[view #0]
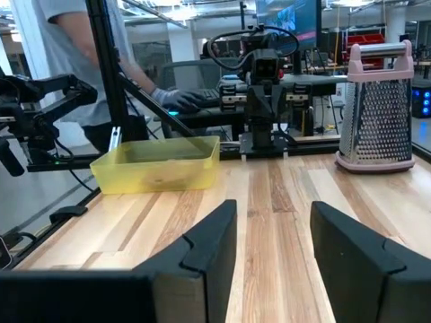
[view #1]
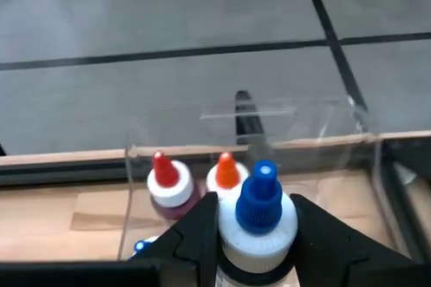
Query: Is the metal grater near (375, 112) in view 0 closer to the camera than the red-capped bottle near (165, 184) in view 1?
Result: No
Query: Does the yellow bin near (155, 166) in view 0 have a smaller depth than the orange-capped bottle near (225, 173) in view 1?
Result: No
